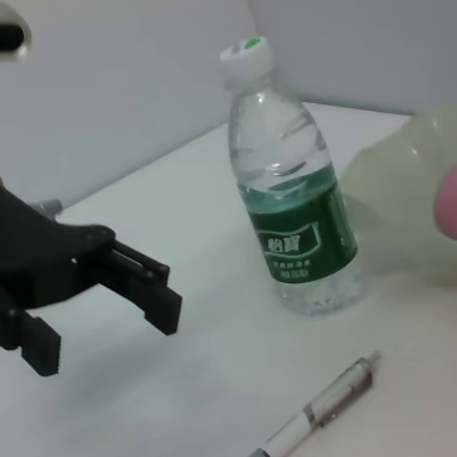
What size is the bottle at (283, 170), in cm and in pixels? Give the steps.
Actual span ≈ 18.0 cm
Edge pixels: (241, 43), (330, 312)
Span in pixels = √((330 − 241)² + (312 − 43)²) = 283 px
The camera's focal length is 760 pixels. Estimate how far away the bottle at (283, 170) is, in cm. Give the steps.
Depth = focal length × actual span / span in pixels = 760 × 18.0 / 283 = 48.3 cm
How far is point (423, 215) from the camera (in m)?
0.534
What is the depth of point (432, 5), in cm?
63.4
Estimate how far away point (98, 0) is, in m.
0.846
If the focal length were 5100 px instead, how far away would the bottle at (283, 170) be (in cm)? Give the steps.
Depth = focal length × actual span / span in pixels = 5100 × 18.0 / 283 = 324.4 cm
